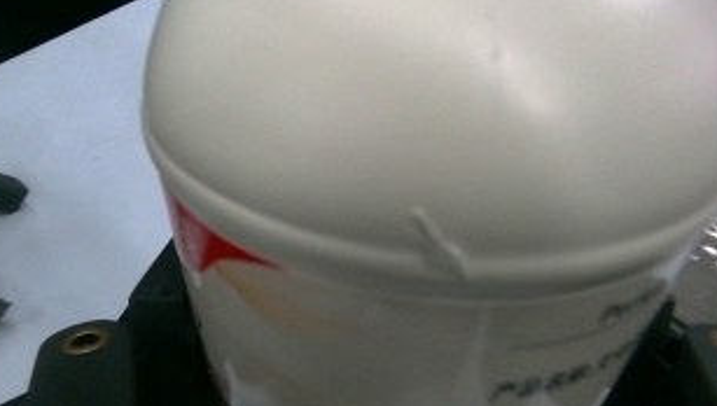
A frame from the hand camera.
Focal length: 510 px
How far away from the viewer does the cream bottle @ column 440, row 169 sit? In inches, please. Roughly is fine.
Its depth is about 2 inches.

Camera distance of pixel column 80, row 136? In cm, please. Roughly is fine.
Roughly 35 centimetres.

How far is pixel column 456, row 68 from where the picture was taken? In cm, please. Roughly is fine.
Depth: 5 centimetres.

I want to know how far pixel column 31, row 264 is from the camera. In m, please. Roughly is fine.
Somewhere near 0.29 metres.

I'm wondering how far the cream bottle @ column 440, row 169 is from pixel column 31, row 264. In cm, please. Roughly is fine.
They're about 32 centimetres apart.

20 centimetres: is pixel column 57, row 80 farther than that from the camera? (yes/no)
yes

